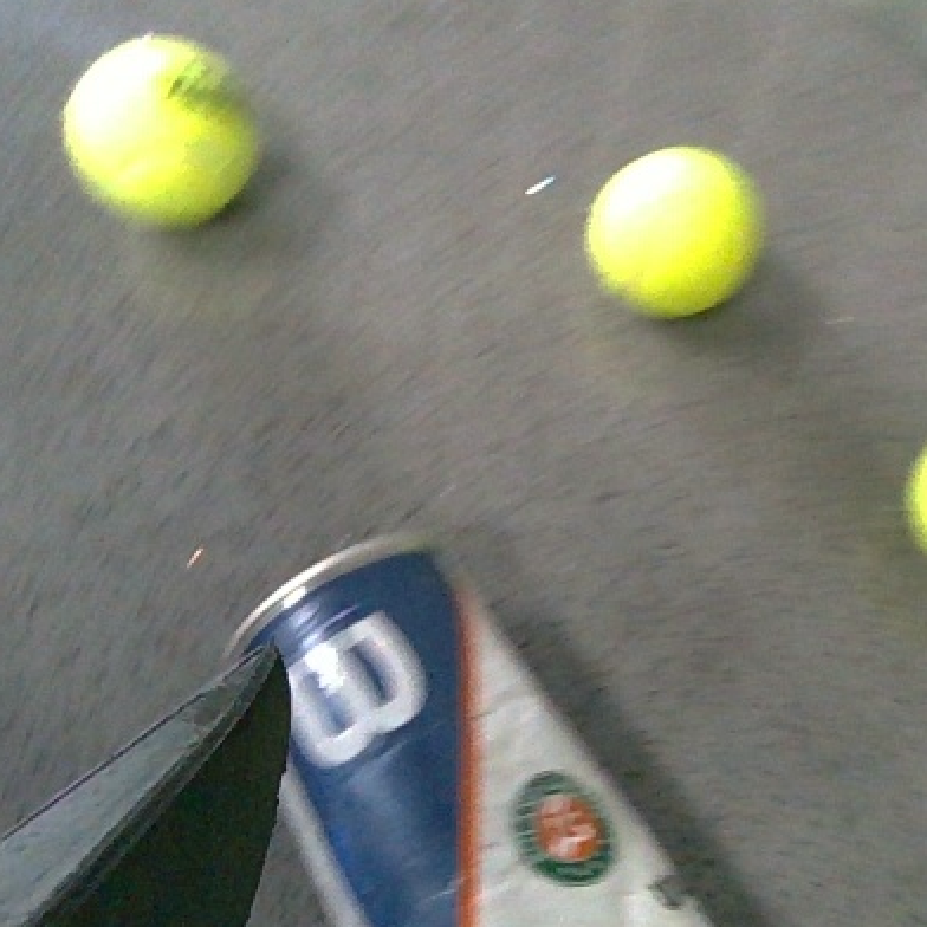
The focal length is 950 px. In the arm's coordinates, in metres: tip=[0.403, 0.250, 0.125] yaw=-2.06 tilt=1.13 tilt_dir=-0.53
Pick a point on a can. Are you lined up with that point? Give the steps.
Can: pixel (488, 873)
Going straight down, the gripper lands at: (556, 925)
Error right in the picture ≈ -0.017 m
Error up in the picture ≈ 0.011 m
Picture right, in the arm's axes = (cos(yaw), sin(yaw)) = (cos(-2.06), sin(-2.06)) = (-0.470, -0.883)
Picture up, in the arm's axes = (-sin(yaw), cos(yaw)) = (0.883, -0.470)
Move = error right × picture right + error up × picture up = -0.017 × (-0.470, -0.883) + 0.011 × (0.883, -0.470) = (0.018, 0.010) m
New position = tip + move = (0.403, 0.250) + (0.018, 0.010) = (0.421, 0.260) m
Distance to move = √(0.018² + 0.010²) = 0.021 m
Lined up (within 0.02 m)? 0.021 ≥ 0.02, so no
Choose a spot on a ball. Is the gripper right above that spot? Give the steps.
Ball: pixel (677, 221)
Going straight down, the gripper lands at: (556, 925)
Error right in the picture ≈ 0.038 m
Error up in the picture ≈ 0.252 m
Picture right, in the arm's axes = (cos(yaw), sin(yaw)) = (cos(-2.06), sin(-2.06)) = (-0.470, -0.883)
Picture up, in the arm's axes = (-sin(yaw), cos(yaw)) = (0.883, -0.470)
Move = error right × picture right + error up × picture up = 0.038 × (-0.470, -0.883) + 0.252 × (0.883, -0.470) = (0.205, -0.152) m
New position = tip + move = (0.403, 0.250) + (0.205, -0.152) = (0.608, 0.098) m
Distance to move = √(0.205² + (-0.152)²) = 0.255 m
Lined up (within 0.02 m)? 0.255 ≥ 0.02, so no
